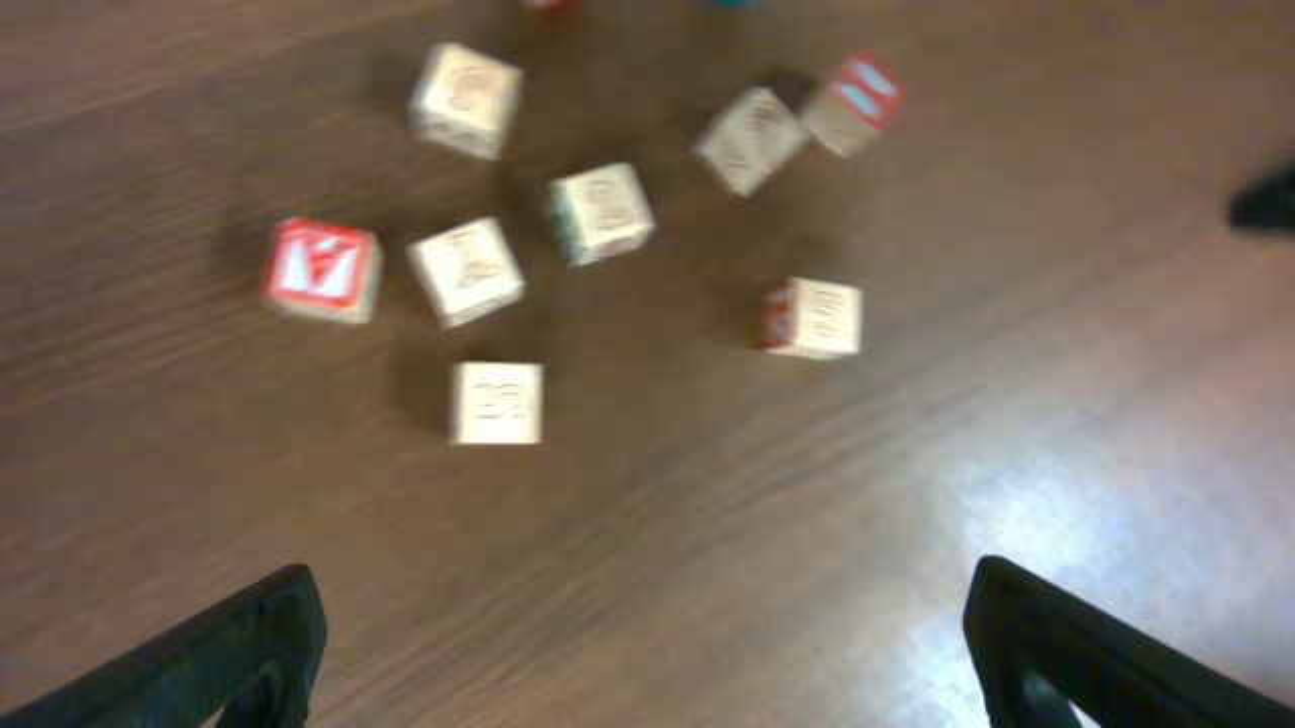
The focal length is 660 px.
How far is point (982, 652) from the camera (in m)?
0.091
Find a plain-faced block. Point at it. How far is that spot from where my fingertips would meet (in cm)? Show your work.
Where the fingertips would meet: at (642, 598), depth ≈ 9.5 cm
Plain-faced block: at (498, 401), depth ≈ 24.9 cm
Forward = object depth - fingertip depth = 24.9 - 9.5 = 15.4 cm
Right of the fingertips ≈ -5.6 cm
Down from the fingertips ≈ -2.0 cm
Distance = √(forward² + right² + down²) = √(15.4² + (-5.6)² + (-2.0)²) = 16.5 cm
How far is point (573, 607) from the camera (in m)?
0.275
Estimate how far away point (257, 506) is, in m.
0.252
